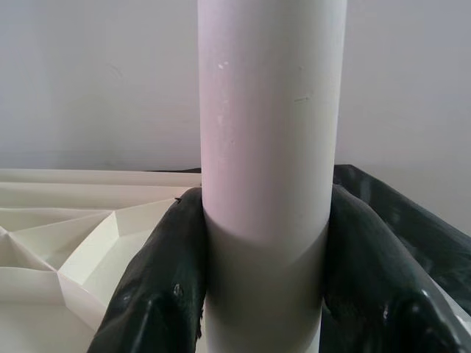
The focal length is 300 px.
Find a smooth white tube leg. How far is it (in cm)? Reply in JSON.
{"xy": [270, 53], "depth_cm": 5.9}
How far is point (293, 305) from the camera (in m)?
0.071
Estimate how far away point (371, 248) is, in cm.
6.1
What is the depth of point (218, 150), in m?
0.066
